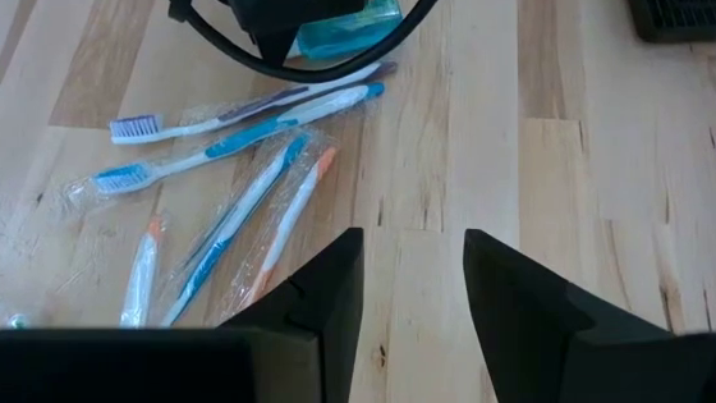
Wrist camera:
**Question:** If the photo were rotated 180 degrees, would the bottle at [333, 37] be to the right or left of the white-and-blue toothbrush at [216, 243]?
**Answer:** Left

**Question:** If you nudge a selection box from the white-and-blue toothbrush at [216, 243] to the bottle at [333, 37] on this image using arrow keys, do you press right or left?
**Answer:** Right

